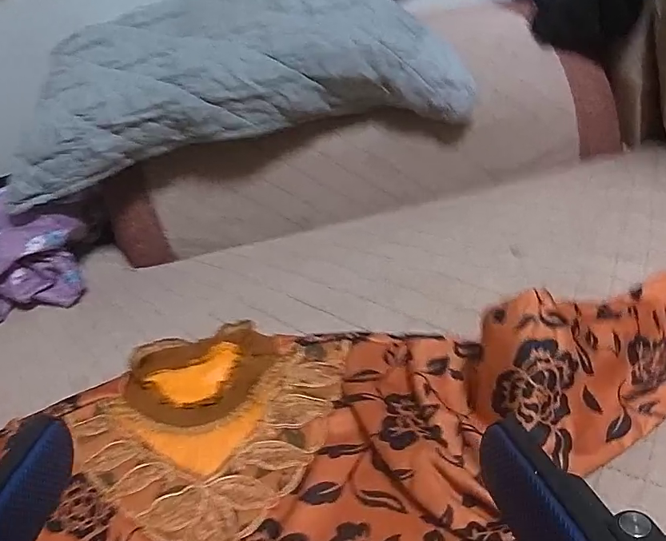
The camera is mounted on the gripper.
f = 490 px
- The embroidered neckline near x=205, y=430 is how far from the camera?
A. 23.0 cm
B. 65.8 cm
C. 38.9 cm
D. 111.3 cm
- C.
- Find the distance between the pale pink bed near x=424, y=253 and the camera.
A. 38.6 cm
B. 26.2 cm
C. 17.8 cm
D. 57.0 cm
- D.
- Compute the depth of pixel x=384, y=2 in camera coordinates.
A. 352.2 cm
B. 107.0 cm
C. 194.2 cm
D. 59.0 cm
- D.
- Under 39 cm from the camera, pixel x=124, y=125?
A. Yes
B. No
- B.
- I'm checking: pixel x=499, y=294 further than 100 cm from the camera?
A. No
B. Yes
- A.
